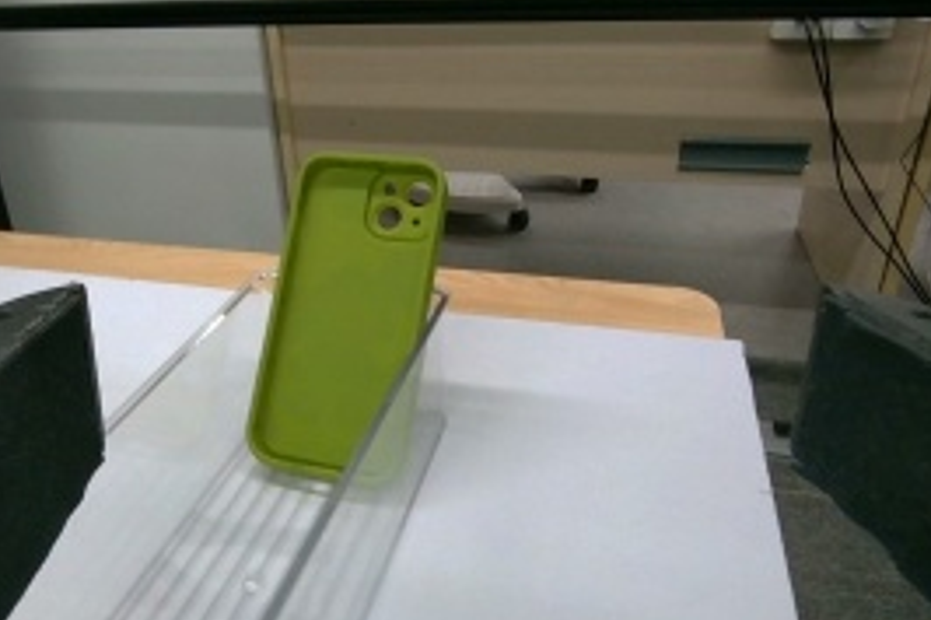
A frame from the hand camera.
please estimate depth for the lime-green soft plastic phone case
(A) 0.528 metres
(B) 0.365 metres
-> (B) 0.365 metres
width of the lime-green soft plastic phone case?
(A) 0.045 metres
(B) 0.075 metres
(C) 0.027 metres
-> (B) 0.075 metres
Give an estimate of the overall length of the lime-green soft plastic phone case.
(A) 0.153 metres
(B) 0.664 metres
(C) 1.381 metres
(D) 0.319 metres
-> (A) 0.153 metres
